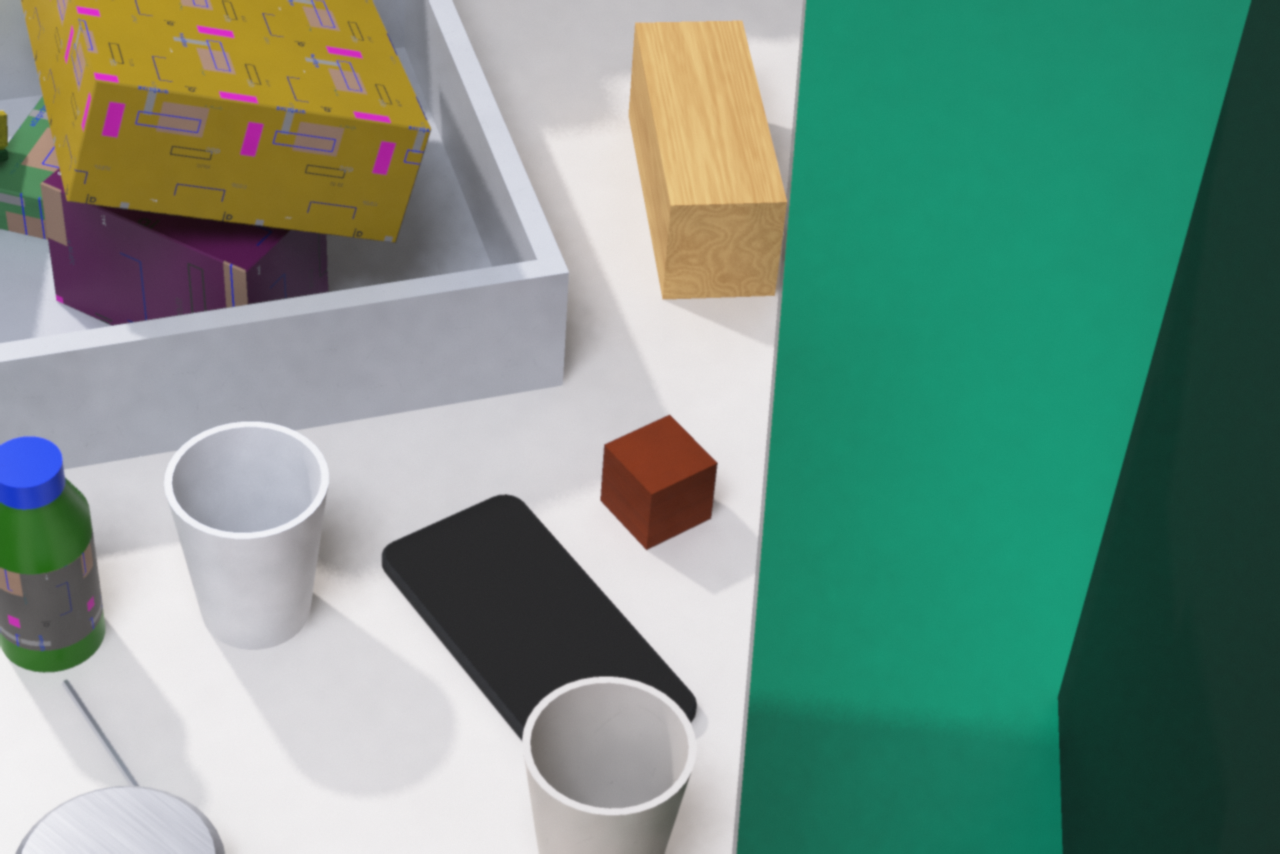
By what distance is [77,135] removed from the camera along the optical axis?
1.140 m

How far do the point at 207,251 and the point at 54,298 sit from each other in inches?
4.97

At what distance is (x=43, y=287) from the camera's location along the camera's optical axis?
50.61 inches

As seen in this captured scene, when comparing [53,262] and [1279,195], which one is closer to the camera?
[53,262]

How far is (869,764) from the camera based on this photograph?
197.7 centimetres

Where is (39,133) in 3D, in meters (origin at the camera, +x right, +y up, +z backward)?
(-0.316, 0.154, -1.329)

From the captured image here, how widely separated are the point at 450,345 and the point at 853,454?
3.417ft

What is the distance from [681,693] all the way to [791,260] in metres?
1.322

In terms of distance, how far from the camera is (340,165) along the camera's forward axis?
1179 millimetres

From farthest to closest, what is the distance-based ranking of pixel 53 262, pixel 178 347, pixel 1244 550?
pixel 1244 550
pixel 53 262
pixel 178 347

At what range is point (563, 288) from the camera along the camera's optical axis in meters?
1.216

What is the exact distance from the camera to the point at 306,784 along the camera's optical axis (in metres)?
1.078

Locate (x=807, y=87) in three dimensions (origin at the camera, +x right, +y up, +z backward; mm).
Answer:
(172, 349, -2597)

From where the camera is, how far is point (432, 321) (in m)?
1.205

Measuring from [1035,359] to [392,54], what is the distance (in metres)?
1.196

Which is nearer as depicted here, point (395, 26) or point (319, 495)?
point (319, 495)

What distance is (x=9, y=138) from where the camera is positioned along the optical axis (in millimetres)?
1369

